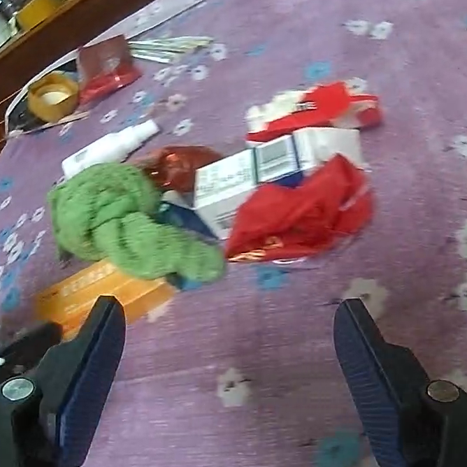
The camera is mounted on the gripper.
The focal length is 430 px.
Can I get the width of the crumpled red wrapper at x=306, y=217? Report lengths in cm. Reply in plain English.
To grasp the crumpled red wrapper at x=306, y=217, the gripper must open about 3.8 centimeters.
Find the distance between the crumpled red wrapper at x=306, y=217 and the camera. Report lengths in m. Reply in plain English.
The crumpled red wrapper at x=306, y=217 has a depth from the camera of 0.207 meters.
